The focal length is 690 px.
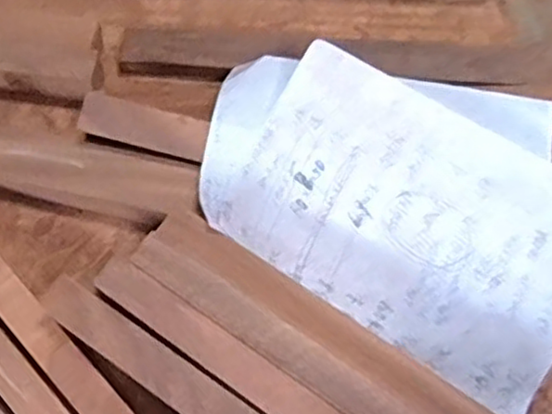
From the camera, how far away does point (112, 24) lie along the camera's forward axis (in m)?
0.70

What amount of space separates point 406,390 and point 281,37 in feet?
1.19

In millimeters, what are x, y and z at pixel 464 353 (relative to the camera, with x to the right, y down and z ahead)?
(148, 117, 603)

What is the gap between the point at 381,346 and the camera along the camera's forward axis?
0.53 metres

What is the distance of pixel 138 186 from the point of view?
59.6 centimetres

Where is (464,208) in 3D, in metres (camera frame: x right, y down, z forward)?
(0.153, -0.001, 0.612)

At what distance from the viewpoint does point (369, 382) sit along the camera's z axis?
1.695 ft

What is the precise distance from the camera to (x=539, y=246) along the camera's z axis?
613 mm

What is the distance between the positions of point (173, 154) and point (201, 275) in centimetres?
12.0

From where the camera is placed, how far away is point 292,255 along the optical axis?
592mm

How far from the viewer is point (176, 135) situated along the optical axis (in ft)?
1.94

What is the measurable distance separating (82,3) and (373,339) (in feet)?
1.47

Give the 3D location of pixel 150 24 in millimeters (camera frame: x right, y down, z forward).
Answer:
(-136, -196, 711)

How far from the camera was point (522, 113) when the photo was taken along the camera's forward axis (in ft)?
2.14

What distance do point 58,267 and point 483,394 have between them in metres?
0.37

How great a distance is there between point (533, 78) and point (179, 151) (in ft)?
4.03

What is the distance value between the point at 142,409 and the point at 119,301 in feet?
0.32

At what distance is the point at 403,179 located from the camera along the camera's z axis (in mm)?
610
